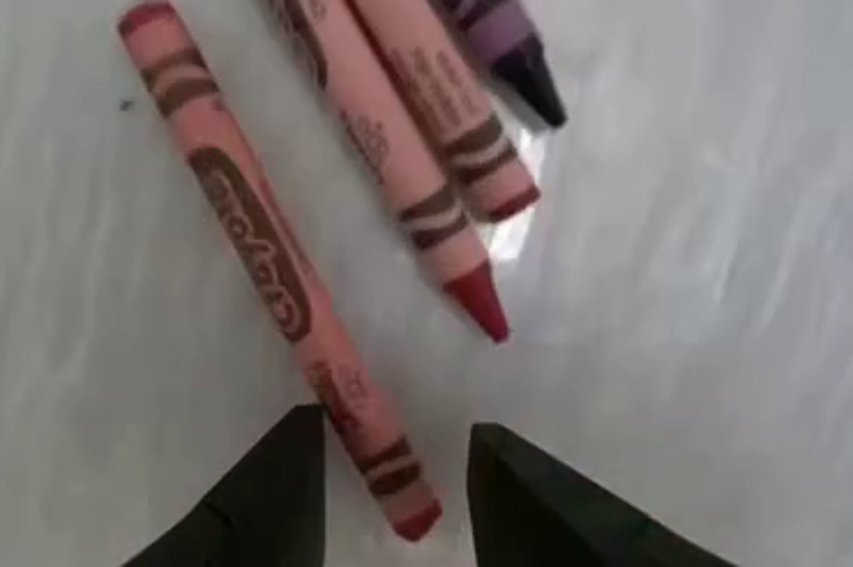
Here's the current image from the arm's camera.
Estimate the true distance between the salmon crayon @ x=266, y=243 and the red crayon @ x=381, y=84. 2.6 cm
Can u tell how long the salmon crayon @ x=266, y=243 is 8.5 cm
